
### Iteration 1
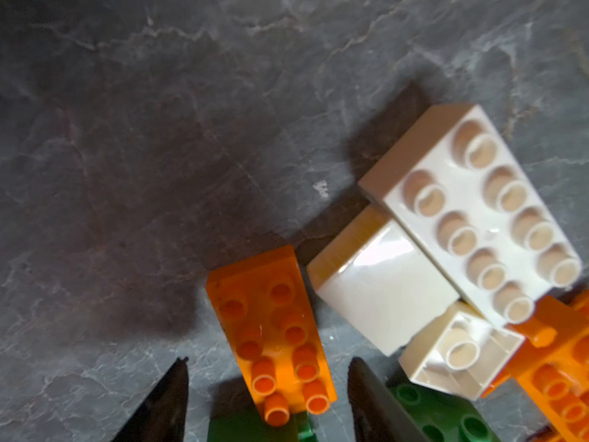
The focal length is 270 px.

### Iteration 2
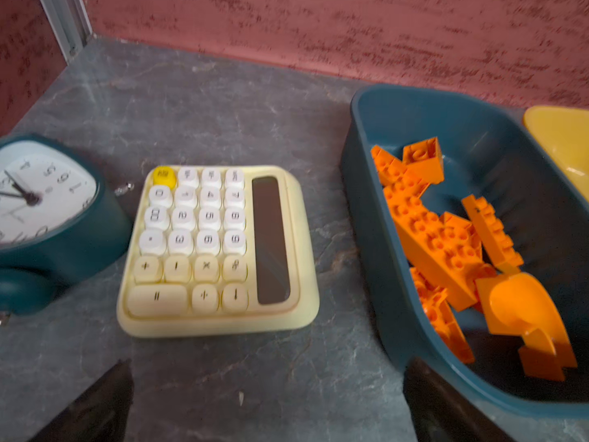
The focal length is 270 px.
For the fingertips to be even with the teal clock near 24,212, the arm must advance 3.2 inches.
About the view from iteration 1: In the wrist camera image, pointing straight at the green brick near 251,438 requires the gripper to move down.
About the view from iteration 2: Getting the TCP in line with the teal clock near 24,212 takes 5.6 inches to the left and 0.7 inches up.
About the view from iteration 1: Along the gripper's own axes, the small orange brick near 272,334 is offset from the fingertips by 0.1 inches to the right, 0.4 inches up and 0.3 inches forward.
